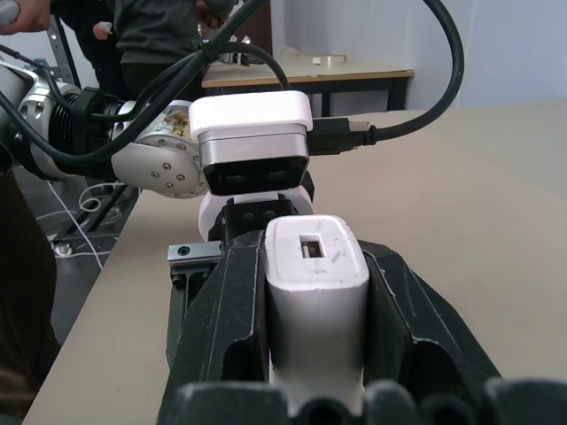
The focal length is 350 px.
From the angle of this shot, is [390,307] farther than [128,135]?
No

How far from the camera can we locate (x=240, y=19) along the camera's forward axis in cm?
15.2

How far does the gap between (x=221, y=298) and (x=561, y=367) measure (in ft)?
0.673

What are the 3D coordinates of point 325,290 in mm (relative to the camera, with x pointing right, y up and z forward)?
(9, -15, 68)

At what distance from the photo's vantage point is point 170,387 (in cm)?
5.3

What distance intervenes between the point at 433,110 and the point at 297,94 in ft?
0.248

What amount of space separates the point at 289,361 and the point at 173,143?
18.6 centimetres

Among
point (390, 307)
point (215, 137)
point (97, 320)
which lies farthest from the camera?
point (97, 320)

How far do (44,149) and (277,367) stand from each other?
185 millimetres

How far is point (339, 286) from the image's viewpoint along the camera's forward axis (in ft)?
0.224

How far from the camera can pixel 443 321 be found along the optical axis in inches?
2.40

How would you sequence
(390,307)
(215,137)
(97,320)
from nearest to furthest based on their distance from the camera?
(390,307), (215,137), (97,320)

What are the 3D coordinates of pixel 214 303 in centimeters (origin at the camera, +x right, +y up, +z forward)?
(-1.2, -1.7, 6.4)

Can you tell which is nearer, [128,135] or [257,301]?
[257,301]

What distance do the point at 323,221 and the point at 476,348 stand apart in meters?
0.044

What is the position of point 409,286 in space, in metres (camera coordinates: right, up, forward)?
(0.025, -0.014, 0.067)

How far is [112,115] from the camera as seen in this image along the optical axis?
220 mm

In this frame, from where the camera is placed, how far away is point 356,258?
0.076 m

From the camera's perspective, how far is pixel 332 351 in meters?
0.074

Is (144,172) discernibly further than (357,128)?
Yes

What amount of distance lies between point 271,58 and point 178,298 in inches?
5.20

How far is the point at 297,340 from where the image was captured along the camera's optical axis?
0.073 m

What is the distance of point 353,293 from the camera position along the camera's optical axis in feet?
0.226
